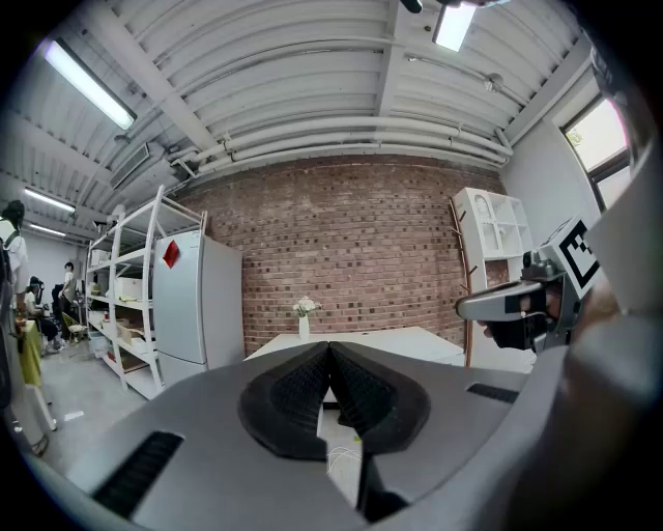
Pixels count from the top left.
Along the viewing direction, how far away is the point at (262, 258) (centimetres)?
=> 142.2 centimetres
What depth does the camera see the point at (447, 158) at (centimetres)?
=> 147.5 centimetres
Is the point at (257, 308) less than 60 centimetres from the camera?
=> No
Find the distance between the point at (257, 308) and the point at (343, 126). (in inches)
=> 73.9 inches
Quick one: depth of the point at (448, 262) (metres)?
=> 1.325 metres
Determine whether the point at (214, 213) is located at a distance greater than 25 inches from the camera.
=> Yes
